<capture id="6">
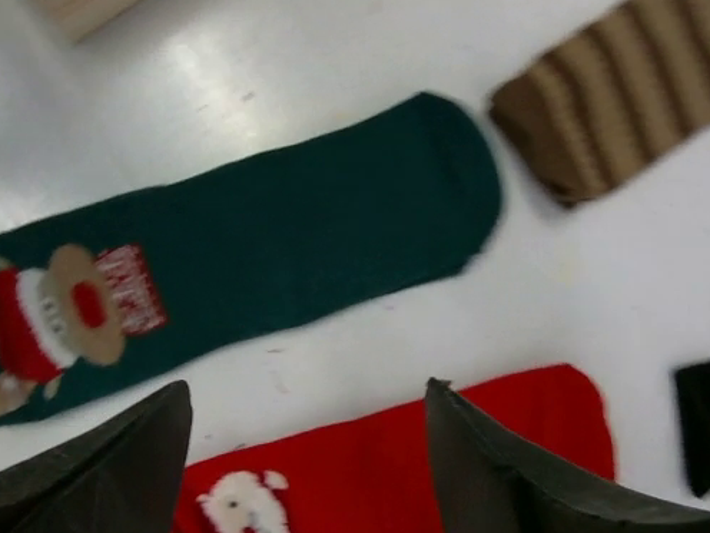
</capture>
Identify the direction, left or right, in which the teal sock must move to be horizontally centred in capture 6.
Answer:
right
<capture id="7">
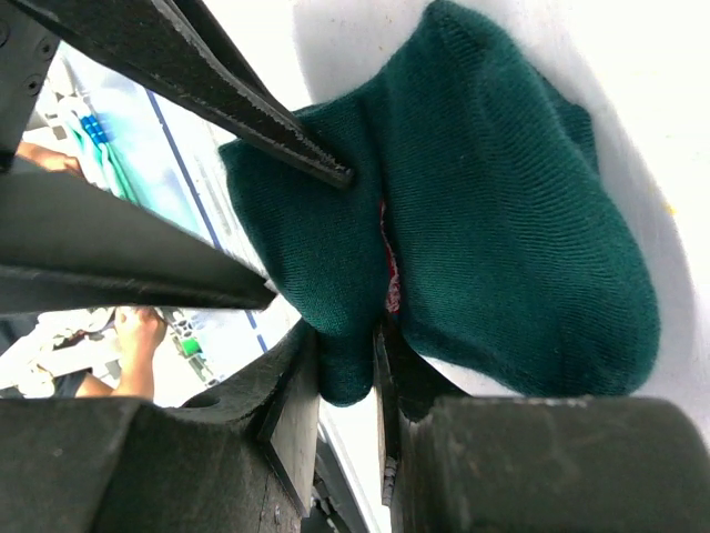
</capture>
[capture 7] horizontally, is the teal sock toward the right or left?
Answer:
right
